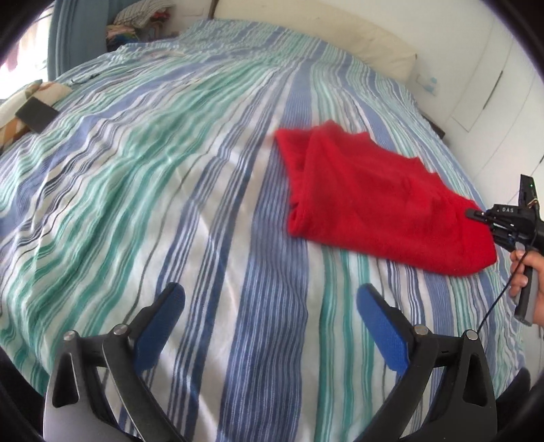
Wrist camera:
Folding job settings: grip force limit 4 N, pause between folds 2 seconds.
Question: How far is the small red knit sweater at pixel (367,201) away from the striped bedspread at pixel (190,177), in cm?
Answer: 19.0cm

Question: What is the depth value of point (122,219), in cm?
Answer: 14.4cm

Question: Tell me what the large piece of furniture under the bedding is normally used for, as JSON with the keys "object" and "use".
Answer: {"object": "bed", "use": "sleeping or resting"}

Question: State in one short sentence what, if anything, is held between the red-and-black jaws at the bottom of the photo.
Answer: The jaws are open and holding nothing.

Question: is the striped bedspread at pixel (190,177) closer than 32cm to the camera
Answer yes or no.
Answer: Yes

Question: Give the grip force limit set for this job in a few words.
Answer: 4 N

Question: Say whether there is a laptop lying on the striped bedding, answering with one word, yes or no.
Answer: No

